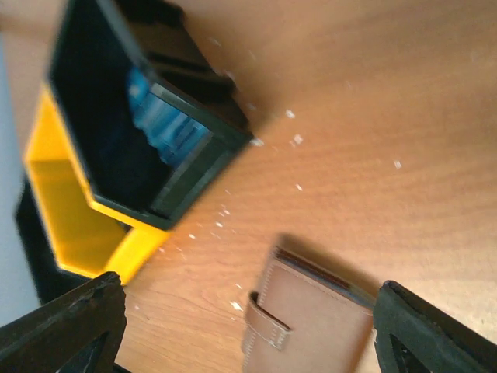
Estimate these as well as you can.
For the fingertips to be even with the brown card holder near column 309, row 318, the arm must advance 62 millimeters.
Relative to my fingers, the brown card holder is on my right.
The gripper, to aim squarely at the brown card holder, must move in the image down.
